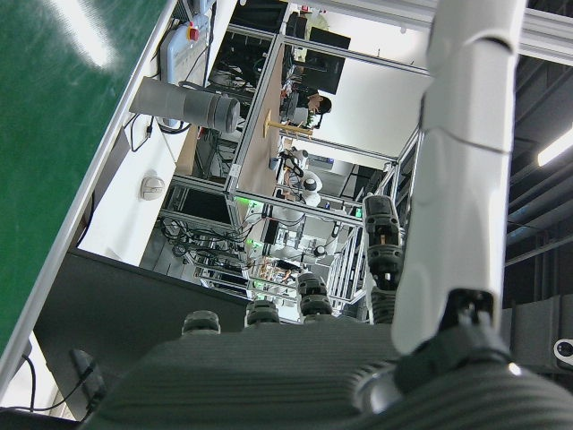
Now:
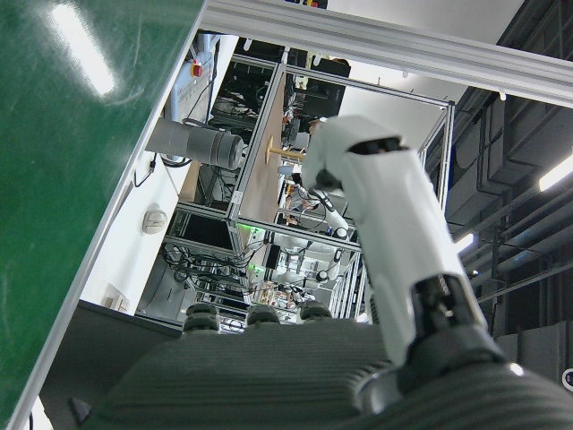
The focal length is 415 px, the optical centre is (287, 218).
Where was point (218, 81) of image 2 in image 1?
[214, 46]
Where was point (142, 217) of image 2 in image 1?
[140, 183]
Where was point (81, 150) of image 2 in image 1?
[77, 69]
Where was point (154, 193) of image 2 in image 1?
[151, 159]
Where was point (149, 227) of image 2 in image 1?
[146, 193]
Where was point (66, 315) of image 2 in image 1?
[65, 239]
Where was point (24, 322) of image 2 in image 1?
[25, 235]
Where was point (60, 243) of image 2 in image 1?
[58, 162]
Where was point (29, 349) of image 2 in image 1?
[30, 265]
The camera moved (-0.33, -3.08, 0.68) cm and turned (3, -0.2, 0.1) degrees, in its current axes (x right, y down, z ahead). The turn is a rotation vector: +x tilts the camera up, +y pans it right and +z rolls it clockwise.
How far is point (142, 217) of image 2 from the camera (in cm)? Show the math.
Same point in image 1: (140, 183)
Lens distortion: small
Without the rotation = (140, 183) rotated by (-3, 0.2, -0.1) degrees = (142, 205)
Parallax in y = 205 − 217 = -12 px
Pixels from centre = 205 − 218 = -13 px
Depth = (focal length × move down − pixels from centre × move ahead) / parallax = (415 × (-3.08) − (-13) × 0.68) / (-12) = (-1278.2 − (-8.84)) / (-12) = -1269.36 / (-12) = 105.8 cm
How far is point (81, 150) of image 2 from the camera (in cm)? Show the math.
Same point in image 1: (77, 69)
Lens distortion: small
Without the rotation = (77, 69) rotated by (-3, 0.2, -0.1) degrees = (82, 94)
Parallax in y = 94 − 150 = -56 px
Pixels from centre = 94 − 218 = -124 px
Depth = (focal length × move down − pixels from centre × move ahead) / parallax = (415 × (-3.08) − (-124) × 0.68) / (-56) = (-1278.2 − (-84.32)) / (-56) = -1193.88 / (-56) = 21.3 cm
